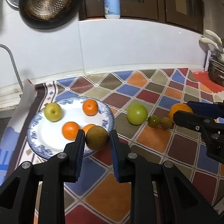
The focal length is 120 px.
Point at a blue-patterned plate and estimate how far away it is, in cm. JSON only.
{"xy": [33, 126], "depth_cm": 27.7}
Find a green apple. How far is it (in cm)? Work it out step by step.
Location: (137, 114)
Edge pixels: (136, 125), (137, 102)
Size in pixels = √((137 - 136)² + (125 - 102)²) = 23 px
Physical size ≈ 5.2 cm
Depth = focal length · physical size / size in pixels = 120 · 5.2 / 23 = 27.1 cm
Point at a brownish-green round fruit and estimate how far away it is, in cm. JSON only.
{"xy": [97, 137], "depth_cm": 11.5}
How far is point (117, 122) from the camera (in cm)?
28.5
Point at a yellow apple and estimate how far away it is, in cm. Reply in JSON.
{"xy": [52, 112], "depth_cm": 27.9}
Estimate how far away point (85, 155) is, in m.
0.20
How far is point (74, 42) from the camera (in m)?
0.38
